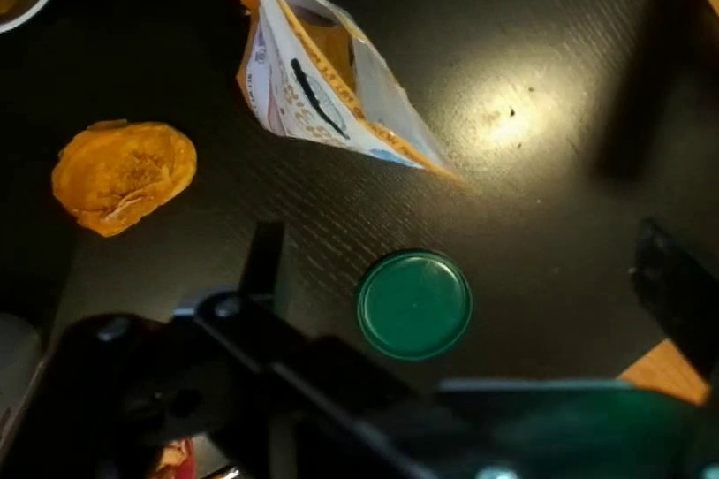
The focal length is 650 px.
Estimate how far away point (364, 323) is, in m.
0.492
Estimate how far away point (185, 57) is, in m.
0.439
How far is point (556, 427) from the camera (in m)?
0.088
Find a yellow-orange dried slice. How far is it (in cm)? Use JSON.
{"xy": [124, 168], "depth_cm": 44.9}
